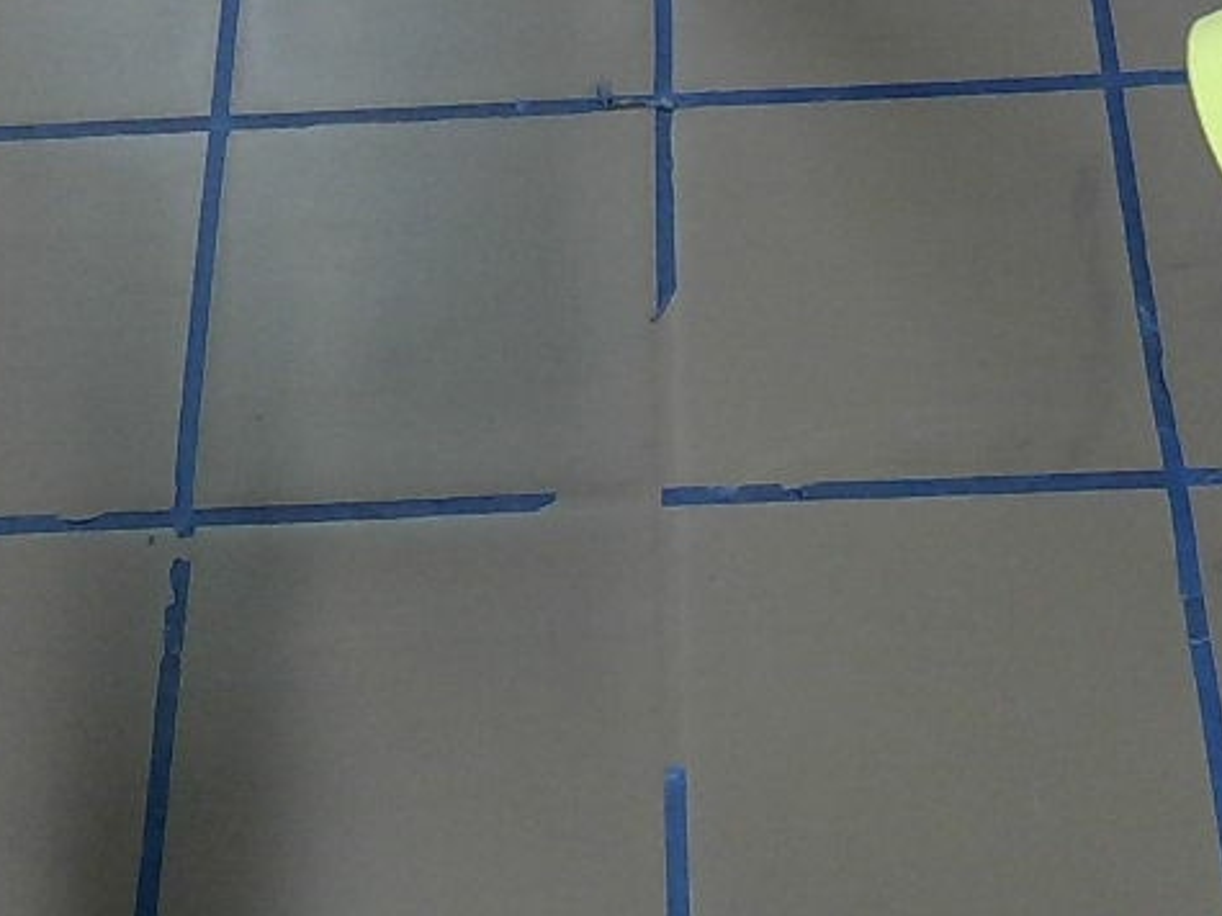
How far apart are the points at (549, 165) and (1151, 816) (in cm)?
45.8
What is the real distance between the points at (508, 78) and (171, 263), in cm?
21.0
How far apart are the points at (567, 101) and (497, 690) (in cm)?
34.2
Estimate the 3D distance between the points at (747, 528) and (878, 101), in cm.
26.7
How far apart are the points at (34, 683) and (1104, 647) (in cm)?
50.9
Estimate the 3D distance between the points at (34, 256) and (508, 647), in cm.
34.6
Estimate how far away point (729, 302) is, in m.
0.927
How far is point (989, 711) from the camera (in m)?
0.831
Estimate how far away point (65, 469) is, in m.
0.908
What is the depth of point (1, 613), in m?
0.877
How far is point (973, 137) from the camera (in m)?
0.955
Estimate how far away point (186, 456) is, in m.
0.908
